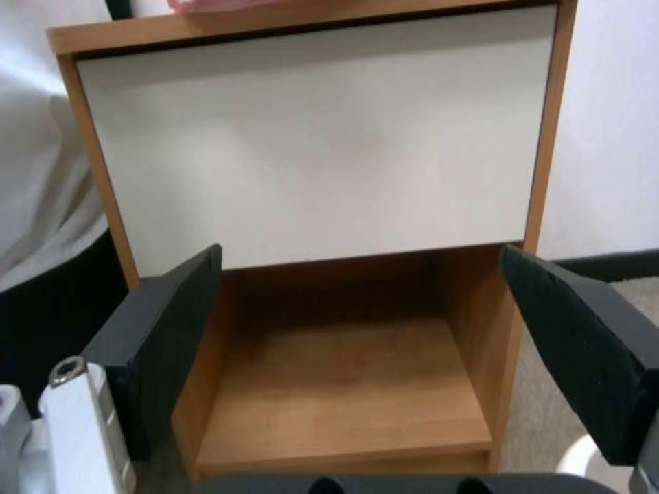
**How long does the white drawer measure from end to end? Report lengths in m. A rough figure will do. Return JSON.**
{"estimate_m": 0.36}

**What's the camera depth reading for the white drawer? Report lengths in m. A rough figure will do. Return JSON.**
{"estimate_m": 0.27}

